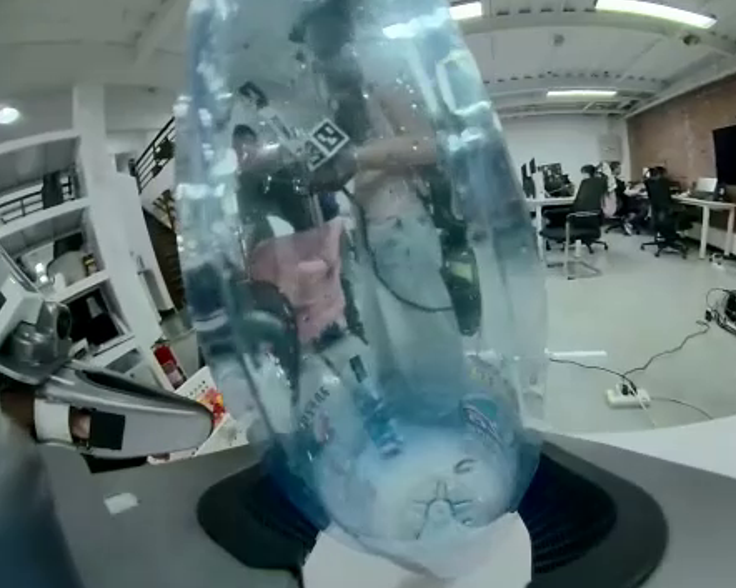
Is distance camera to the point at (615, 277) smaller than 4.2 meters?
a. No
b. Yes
b

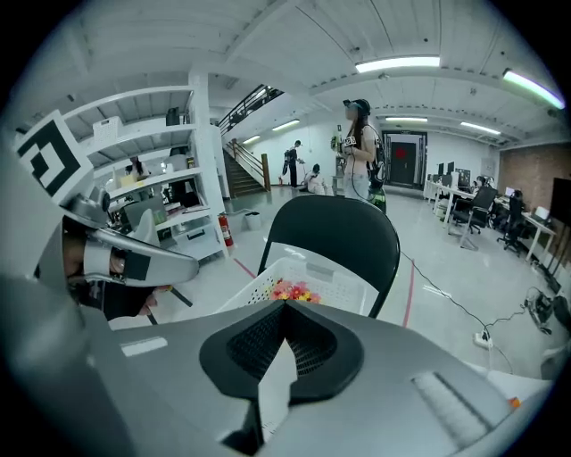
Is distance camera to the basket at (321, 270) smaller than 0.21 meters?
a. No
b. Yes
a

